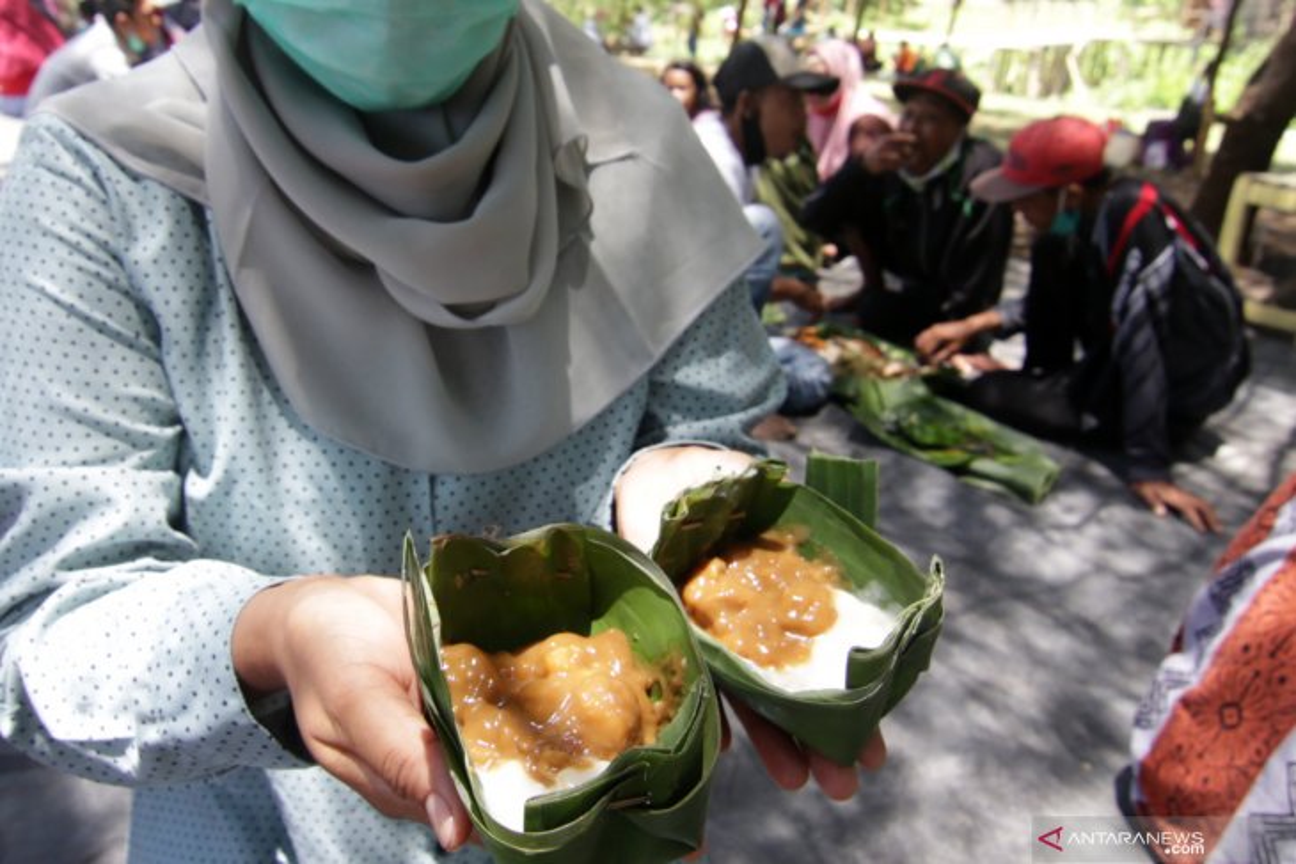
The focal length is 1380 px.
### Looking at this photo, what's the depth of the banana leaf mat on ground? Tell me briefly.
In camera coordinates, the banana leaf mat on ground has a depth of 2.63 meters.

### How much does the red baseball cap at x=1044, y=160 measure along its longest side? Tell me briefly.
The estimate for the length of the red baseball cap at x=1044, y=160 is 0.27 meters.

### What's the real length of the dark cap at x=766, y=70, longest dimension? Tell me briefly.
At its longest, the dark cap at x=766, y=70 measures roughly 0.25 meters.

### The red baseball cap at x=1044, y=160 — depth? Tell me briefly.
The depth of the red baseball cap at x=1044, y=160 is 2.53 meters.

